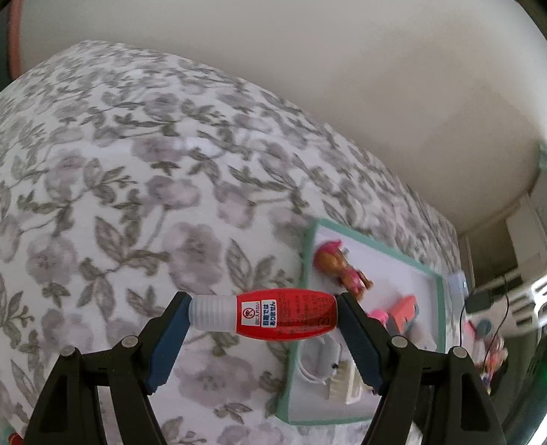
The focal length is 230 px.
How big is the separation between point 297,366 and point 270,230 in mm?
153

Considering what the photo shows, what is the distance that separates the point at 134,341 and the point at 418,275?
0.41 m

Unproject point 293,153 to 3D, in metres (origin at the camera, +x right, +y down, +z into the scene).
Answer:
(0.032, -0.110, 0.358)

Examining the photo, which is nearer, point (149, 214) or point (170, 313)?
point (170, 313)

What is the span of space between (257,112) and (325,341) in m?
0.37

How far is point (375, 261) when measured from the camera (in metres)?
0.31

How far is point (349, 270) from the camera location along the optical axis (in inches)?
9.49

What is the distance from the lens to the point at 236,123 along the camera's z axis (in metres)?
0.34

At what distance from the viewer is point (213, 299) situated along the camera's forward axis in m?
0.10

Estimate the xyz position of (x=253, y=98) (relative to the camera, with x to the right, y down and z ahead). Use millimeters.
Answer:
(-36, -238, 399)

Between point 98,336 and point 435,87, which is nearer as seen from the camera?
point 98,336

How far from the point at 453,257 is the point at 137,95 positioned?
0.77m

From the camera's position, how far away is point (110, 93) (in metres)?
0.28

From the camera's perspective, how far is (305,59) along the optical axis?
39.5 centimetres

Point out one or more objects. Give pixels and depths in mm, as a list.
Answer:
- small red bottle (285,317): 99 mm
- flowered bedspread (131,201): 218 mm
- tray (306,277): 229 mm

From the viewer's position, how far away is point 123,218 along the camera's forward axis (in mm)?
207

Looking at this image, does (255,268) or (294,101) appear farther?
(294,101)

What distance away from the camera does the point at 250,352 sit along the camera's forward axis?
0.20 metres
